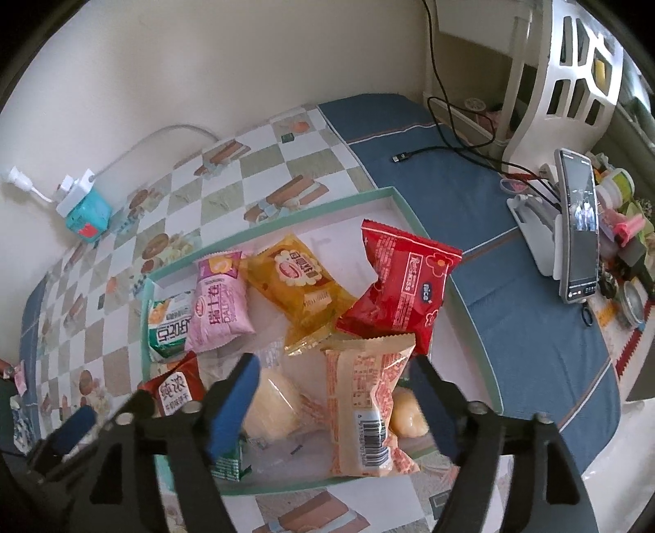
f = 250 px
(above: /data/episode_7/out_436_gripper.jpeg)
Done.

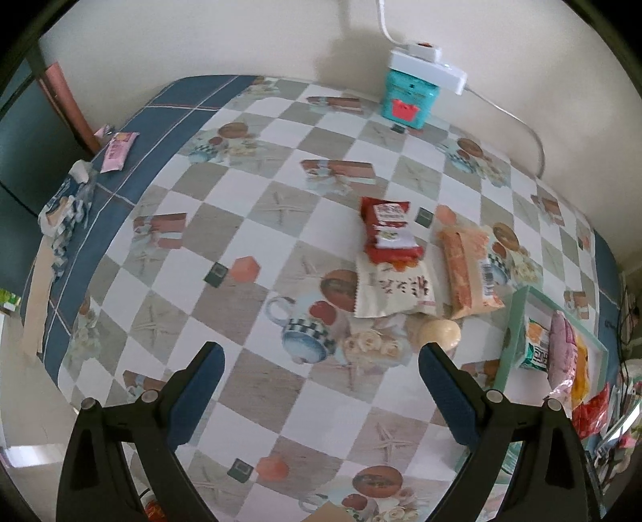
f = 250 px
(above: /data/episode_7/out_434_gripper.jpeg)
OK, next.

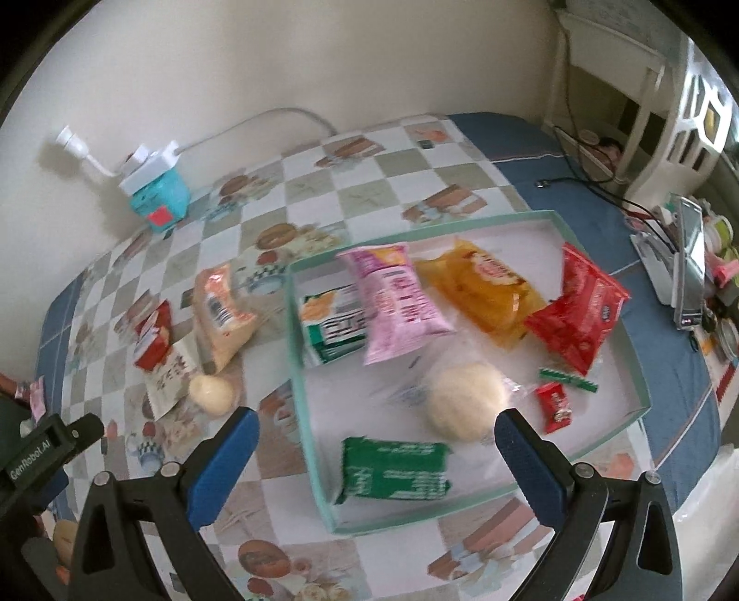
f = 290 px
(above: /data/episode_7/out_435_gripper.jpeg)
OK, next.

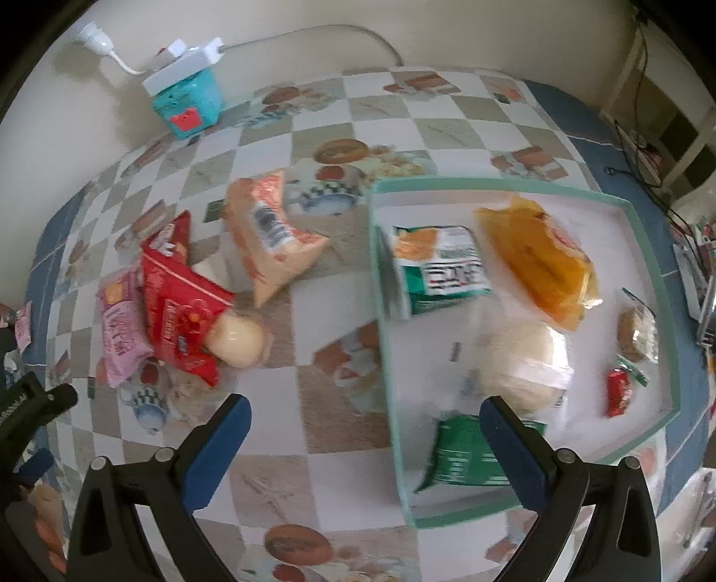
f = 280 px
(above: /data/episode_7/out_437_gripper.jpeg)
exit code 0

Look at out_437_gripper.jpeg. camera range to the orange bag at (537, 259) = 15.1 cm
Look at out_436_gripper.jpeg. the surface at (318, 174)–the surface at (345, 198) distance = 8.5 cm
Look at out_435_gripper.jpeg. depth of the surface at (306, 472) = 20.1 cm
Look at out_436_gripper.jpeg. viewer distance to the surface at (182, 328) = 19.7 cm
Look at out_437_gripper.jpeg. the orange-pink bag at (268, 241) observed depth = 16.4 cm
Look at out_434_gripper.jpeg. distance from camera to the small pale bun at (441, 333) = 19.1 cm
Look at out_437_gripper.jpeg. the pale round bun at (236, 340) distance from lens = 15.7 cm
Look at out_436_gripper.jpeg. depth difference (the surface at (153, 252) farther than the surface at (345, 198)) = 5.0 cm
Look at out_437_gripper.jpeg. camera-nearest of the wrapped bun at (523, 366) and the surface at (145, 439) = the wrapped bun at (523, 366)
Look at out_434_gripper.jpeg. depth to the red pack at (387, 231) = 21.6 cm
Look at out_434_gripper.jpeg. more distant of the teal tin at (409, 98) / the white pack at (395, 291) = the teal tin
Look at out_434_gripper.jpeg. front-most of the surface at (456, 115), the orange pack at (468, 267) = the orange pack at (468, 267)
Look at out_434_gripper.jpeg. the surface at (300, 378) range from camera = 20.9 cm
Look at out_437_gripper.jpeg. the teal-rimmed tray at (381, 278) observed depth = 16.5 cm
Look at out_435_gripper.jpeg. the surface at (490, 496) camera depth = 16.5 cm
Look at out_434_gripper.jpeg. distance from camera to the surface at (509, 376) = 20.3 cm
